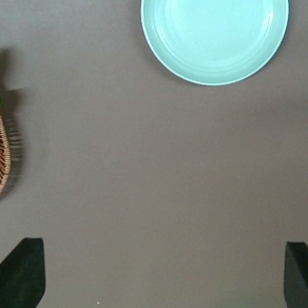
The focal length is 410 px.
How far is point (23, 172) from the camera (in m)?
0.631
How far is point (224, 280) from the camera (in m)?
0.678
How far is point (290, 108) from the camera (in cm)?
60.8
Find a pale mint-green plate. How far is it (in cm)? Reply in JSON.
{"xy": [214, 10], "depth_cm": 57.0}
